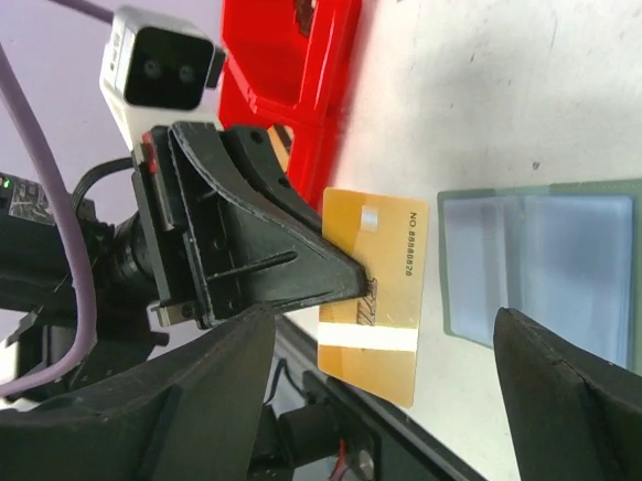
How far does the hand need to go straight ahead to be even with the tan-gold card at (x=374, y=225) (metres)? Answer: Roughly 0.054 metres
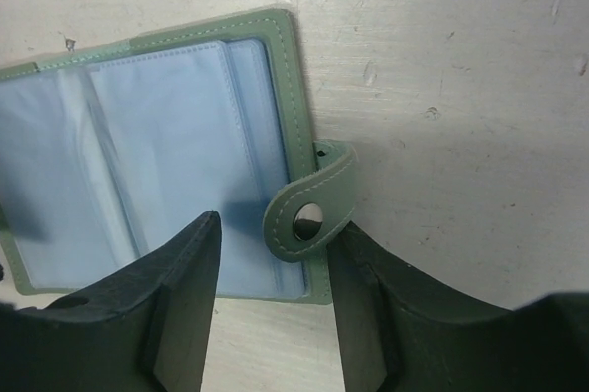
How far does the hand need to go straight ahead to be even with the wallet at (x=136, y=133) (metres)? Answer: Roughly 0.032 metres
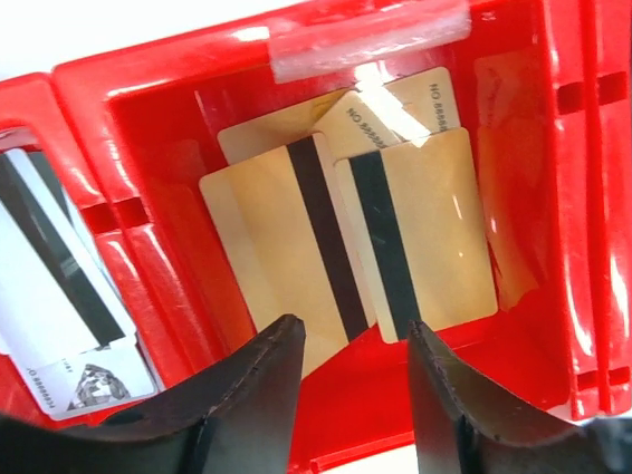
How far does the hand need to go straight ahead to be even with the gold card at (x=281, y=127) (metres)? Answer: Roughly 0.077 metres
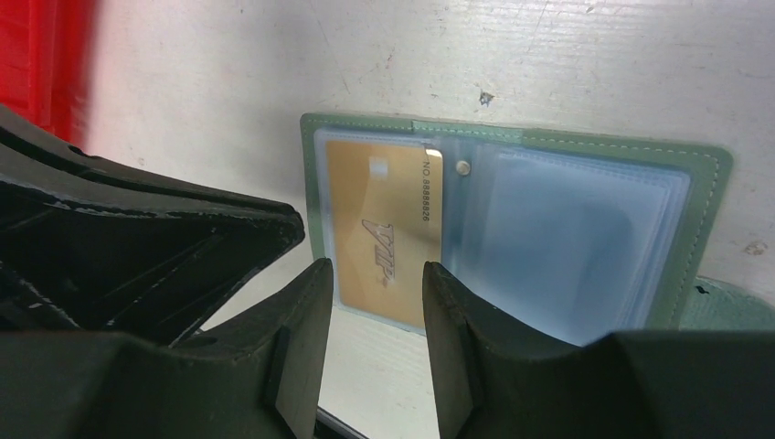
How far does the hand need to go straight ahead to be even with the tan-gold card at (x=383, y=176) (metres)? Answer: Roughly 0.039 metres
